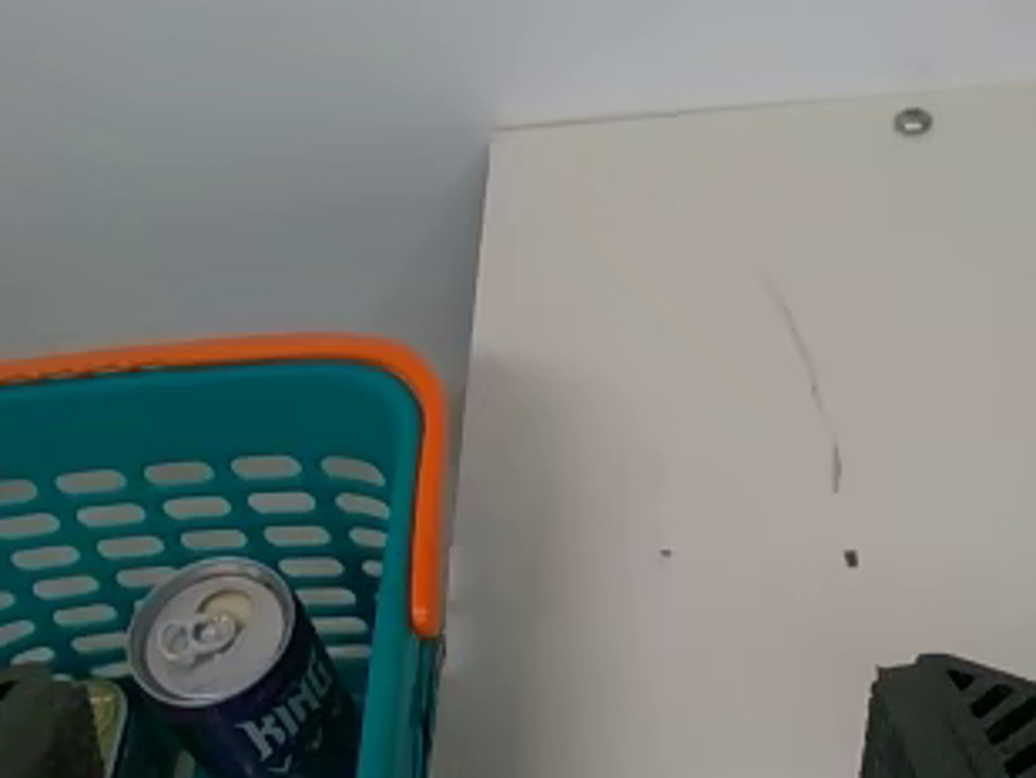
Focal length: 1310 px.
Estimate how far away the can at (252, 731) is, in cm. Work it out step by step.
Actual size ~ 5.1 cm
Endpoints: (208, 768), (334, 667)
Size in the image = sqrt((334 - 208)**2 + (768 - 667)**2) = 161 px
Depth = focal length * actual size / size in the image = 1310 * 5.1 / 161 = 41.5 cm
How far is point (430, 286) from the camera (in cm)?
61.9
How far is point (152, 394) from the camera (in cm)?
44.6
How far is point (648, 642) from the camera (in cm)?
40.3
